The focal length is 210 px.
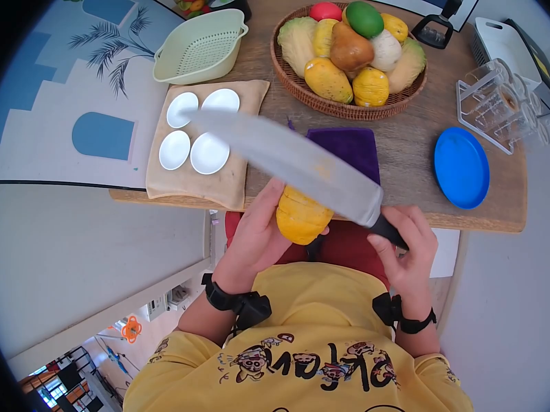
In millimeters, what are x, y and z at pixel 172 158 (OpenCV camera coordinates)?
(-221, -103, 411)

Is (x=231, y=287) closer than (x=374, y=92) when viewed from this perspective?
Yes

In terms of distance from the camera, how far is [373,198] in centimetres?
20.2

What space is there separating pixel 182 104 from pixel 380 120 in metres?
0.426

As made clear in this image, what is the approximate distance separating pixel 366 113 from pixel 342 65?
10.7cm

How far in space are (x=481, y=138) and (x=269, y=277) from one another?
1.965 feet

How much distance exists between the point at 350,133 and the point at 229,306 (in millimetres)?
352

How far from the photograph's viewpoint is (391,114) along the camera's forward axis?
34.8 cm

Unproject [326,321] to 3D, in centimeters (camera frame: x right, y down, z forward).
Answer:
(7.4, 17.4, 27.8)

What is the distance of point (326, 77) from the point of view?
0.944 feet

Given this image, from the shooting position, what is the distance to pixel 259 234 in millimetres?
222

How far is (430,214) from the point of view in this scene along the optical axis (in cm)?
34.9

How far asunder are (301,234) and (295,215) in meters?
0.021

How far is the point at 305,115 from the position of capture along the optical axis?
1.288 feet

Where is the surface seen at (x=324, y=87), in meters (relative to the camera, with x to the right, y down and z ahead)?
(0.077, -0.196, 0.303)

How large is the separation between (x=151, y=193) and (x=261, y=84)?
34.5 centimetres

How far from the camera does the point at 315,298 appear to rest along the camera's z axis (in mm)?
323

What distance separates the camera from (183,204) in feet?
1.450

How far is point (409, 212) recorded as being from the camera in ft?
0.667

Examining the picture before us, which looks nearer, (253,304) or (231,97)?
(253,304)

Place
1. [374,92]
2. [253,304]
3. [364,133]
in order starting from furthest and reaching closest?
1. [364,133]
2. [374,92]
3. [253,304]

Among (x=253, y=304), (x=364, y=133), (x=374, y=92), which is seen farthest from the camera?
(x=364, y=133)
